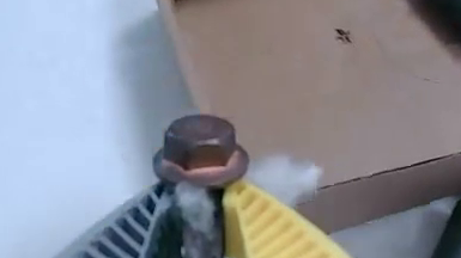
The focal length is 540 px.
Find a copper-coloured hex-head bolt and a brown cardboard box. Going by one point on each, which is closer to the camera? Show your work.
Copper-coloured hex-head bolt: pixel (201, 154), depth ≈ 11.7 cm
Brown cardboard box: pixel (406, 118), depth ≈ 24.0 cm
Depths: 11.7 < 24.0
Closer to the camera: copper-coloured hex-head bolt
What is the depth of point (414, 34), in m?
0.267
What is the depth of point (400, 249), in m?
0.209
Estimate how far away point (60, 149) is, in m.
0.264
